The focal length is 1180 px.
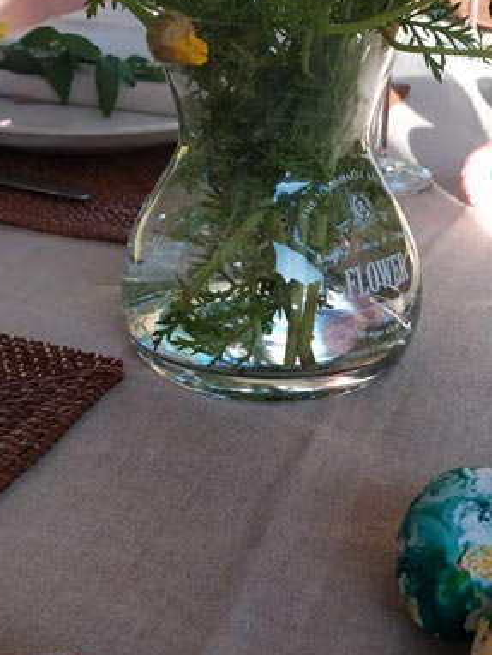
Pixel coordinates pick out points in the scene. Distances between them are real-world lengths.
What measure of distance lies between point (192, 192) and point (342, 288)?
3.4 inches

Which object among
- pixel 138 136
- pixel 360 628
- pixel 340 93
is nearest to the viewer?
pixel 360 628

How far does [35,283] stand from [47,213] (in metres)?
0.10

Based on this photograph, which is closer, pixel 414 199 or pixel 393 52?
pixel 393 52

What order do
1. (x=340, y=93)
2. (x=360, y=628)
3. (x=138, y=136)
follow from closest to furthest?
(x=360, y=628) < (x=340, y=93) < (x=138, y=136)

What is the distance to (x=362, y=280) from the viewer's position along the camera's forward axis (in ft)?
1.90

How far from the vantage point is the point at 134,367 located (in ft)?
2.01

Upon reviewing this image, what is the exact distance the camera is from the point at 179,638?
16.6 inches

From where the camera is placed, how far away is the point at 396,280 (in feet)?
1.95

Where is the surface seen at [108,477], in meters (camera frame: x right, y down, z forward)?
(-0.06, 0.07, 0.52)

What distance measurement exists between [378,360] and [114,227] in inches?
9.9

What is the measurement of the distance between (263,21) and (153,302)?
168mm

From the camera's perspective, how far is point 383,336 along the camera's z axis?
0.60 m

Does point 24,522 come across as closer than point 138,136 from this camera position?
Yes

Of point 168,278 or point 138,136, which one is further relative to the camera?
point 138,136

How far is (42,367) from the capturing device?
1.95 ft

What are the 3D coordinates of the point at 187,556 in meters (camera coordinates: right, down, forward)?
(-0.02, 0.09, 0.47)

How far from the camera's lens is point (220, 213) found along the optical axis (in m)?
0.55

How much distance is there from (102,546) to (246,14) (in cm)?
23

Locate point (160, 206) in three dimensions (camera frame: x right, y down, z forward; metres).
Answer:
(-0.04, -0.06, 0.60)

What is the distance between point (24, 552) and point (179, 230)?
18 centimetres

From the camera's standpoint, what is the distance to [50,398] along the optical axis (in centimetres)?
57

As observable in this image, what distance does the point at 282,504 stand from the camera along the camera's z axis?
1.65 feet
